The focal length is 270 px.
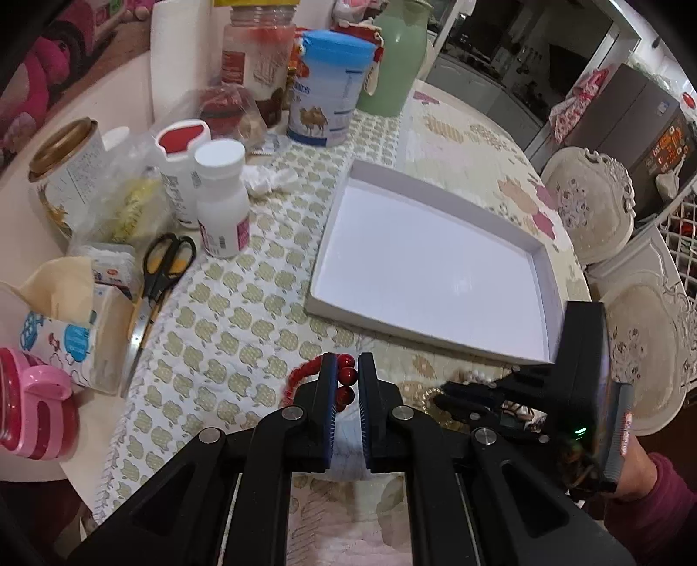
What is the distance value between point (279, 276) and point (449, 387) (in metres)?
0.189

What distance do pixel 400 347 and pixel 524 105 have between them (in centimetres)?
303.4

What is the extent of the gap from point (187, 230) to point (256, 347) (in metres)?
0.147

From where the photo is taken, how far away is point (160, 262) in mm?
215

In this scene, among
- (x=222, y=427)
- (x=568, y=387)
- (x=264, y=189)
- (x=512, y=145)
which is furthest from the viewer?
(x=512, y=145)

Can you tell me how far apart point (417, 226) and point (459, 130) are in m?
0.440

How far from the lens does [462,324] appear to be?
0.898ft

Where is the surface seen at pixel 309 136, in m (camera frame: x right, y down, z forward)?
(-0.058, -0.230, 0.343)

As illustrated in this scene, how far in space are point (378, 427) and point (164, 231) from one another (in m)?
0.274

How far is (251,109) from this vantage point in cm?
27.9

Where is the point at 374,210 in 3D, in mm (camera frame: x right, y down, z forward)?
(32, -101, 317)

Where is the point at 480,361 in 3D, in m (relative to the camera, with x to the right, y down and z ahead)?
(0.143, 0.075, 0.260)

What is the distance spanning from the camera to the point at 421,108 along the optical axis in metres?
0.550

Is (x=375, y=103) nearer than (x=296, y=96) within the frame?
No

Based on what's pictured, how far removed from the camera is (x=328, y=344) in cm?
23.1

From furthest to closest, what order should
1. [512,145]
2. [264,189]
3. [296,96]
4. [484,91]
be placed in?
[484,91] → [512,145] → [296,96] → [264,189]

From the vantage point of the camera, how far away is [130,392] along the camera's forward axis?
0.160m

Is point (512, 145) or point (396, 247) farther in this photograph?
point (512, 145)

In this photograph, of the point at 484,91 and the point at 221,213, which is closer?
the point at 221,213

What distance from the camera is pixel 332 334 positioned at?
0.236 meters

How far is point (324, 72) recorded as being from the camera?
0.253m

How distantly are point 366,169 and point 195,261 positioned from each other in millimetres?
235

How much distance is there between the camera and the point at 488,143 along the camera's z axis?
0.569 metres
